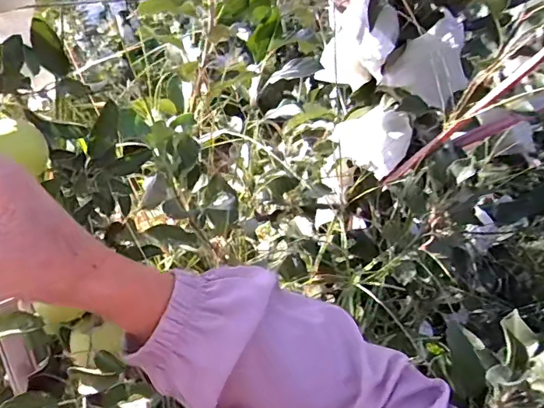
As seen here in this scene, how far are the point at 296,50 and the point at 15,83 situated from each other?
1.290 ft

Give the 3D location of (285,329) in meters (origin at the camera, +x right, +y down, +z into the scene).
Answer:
(0.010, 0.090, 0.333)

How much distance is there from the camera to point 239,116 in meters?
0.788

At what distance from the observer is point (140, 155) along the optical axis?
444mm

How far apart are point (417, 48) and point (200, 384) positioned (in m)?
0.606

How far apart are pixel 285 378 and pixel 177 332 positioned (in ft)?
0.316

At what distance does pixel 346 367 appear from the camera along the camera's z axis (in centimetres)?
32.5

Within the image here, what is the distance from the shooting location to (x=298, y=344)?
1.087 feet

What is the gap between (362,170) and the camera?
0.749 m

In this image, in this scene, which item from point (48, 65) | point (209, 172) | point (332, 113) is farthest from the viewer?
point (332, 113)

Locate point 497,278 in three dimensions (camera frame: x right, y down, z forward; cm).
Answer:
(53.1, 17.5, 109.3)

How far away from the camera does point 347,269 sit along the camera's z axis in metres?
0.670

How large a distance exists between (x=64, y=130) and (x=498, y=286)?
3.344ft

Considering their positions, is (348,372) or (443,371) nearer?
(348,372)

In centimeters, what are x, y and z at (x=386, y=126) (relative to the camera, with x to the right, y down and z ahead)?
(17.6, -11.9, 71.3)

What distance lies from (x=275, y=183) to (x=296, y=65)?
19.1 cm

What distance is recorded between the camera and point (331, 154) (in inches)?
32.22

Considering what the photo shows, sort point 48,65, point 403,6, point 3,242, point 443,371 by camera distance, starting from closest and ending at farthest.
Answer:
point 3,242 → point 48,65 → point 443,371 → point 403,6

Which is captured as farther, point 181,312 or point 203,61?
point 203,61

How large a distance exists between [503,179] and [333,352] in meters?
1.124

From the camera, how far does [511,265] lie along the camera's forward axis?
4.086ft

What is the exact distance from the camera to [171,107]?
65.8 cm

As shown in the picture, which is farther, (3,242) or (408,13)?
(408,13)
